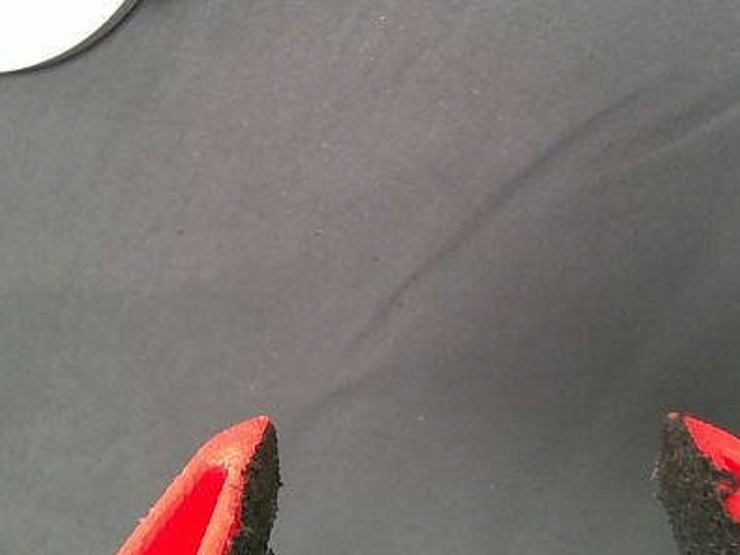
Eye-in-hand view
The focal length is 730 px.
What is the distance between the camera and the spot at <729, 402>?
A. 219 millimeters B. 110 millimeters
A.
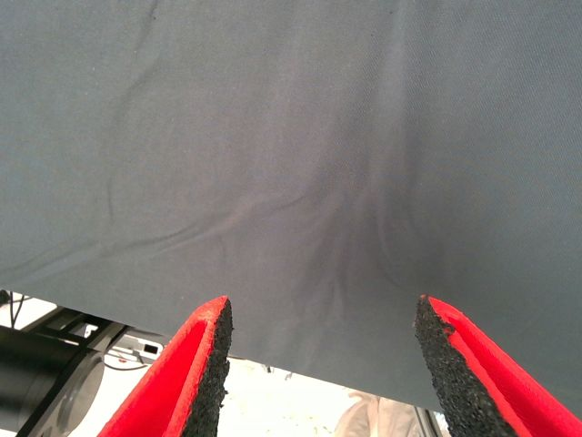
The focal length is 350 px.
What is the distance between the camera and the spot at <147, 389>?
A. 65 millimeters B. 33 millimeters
A.
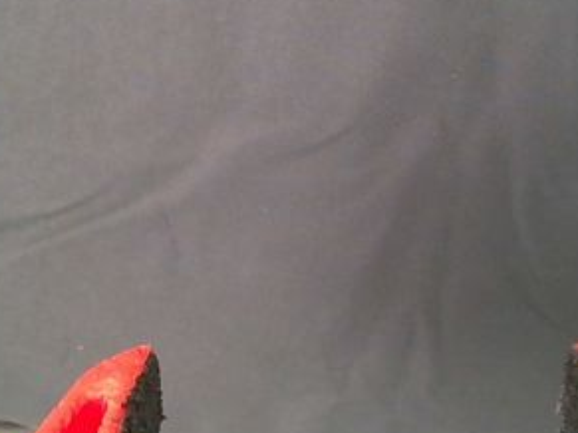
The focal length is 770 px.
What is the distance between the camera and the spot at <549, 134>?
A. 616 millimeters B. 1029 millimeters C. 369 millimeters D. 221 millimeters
D.
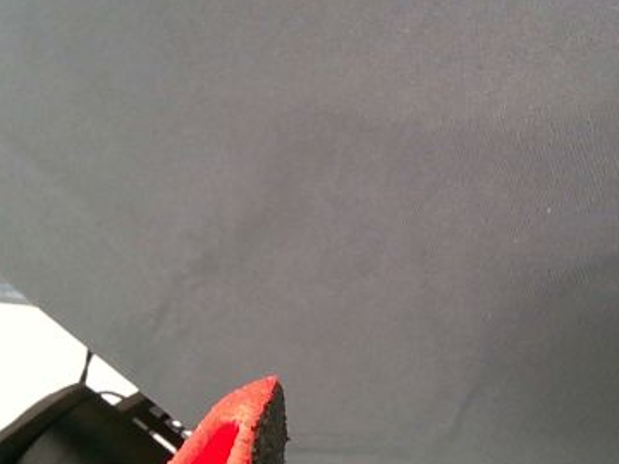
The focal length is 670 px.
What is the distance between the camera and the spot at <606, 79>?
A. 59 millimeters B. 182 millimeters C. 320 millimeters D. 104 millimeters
B.
